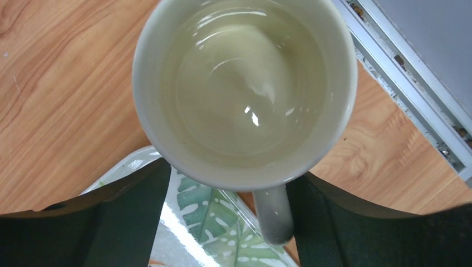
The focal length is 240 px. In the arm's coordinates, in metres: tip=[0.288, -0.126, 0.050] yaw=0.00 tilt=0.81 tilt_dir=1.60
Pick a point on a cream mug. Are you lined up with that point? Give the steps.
Cream mug: at (261, 179)
Spot straight below the gripper: (224, 163)
Offset right in the image ≈ 0.018 m
Offset up in the image ≈ 0.002 m
Image right, in the arm's axes = (cos(yaw), sin(yaw)) = (cos(0.00), sin(0.00)) = (1.000, 0.000)
Image up, in the arm's axes = (-sin(yaw), cos(yaw)) = (0.000, 1.000)
Move = offset right * image right + offset up * image up = 0.018 * (1.000, 0.000) + 0.002 * (0.000, 1.000) = (0.018, 0.002) m
Target = tip + move = (0.288, -0.126) + (0.018, 0.002) = (0.306, -0.124) m
Length of the move = sqrt(0.018^2 + 0.002^2) = 0.018 m
Lined up (within 0.02 m)? 0.018 < 0.02, so yes
